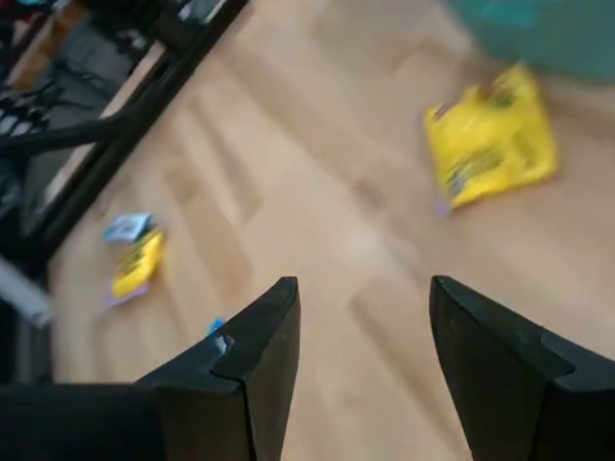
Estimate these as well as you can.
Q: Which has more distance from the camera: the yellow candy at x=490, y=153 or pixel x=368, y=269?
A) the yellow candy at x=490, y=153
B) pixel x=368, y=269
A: B)
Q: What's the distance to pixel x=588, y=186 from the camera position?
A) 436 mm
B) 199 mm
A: B)
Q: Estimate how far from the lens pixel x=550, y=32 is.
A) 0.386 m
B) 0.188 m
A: B)
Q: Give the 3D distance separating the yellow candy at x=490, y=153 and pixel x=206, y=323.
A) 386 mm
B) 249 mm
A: B)
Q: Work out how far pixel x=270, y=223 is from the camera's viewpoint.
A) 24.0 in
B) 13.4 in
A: B)
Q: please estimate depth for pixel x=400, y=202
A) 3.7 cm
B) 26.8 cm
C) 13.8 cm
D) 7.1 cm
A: B)
